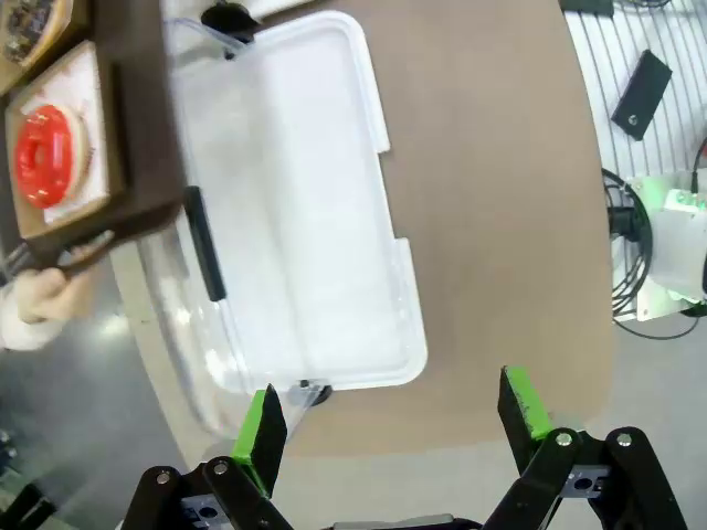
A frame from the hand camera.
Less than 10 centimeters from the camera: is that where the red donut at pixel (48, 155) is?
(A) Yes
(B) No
(B) No

